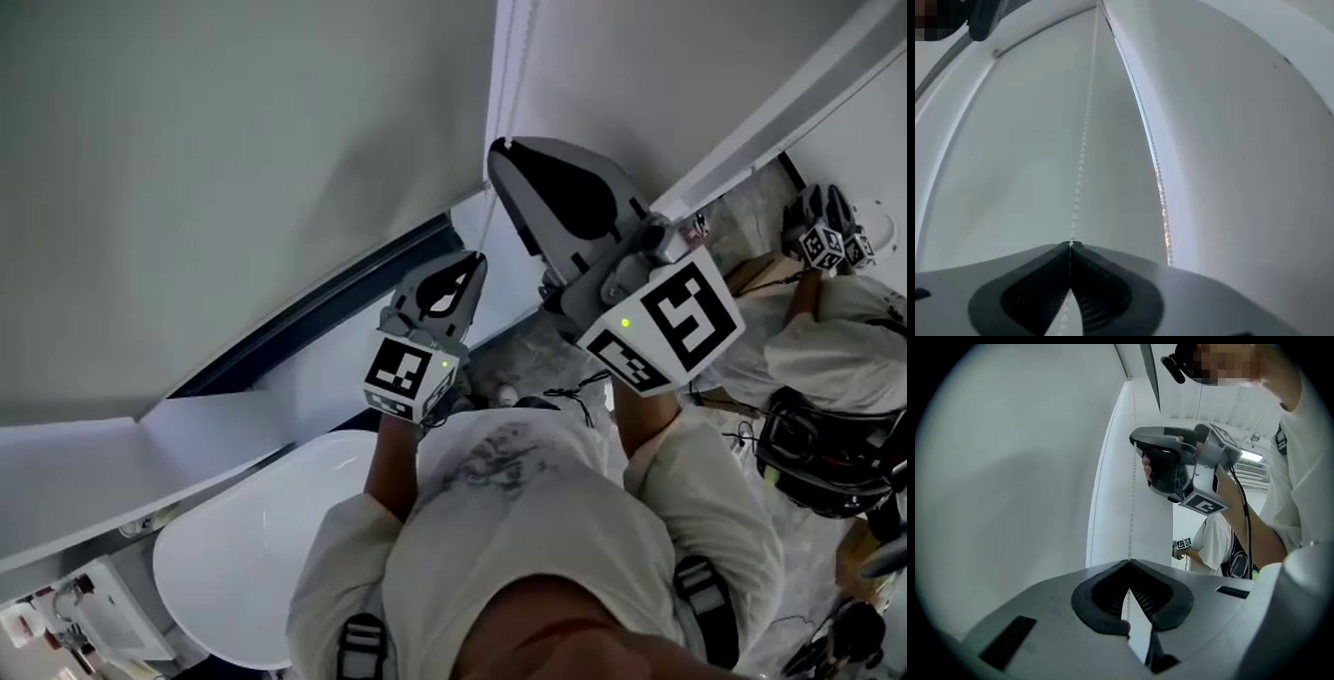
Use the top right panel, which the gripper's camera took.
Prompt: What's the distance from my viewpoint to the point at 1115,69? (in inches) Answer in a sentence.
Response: The camera is separated from the point at 1115,69 by 14 in.

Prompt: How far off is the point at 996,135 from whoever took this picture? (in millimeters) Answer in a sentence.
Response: The distance from the camera to the point at 996,135 is 344 mm.

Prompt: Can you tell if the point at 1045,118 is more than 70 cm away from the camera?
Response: No.

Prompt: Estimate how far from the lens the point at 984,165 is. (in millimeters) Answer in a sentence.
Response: The camera sees the point at 984,165 at a depth of 304 mm.

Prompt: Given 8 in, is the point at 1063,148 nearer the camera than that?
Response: No.

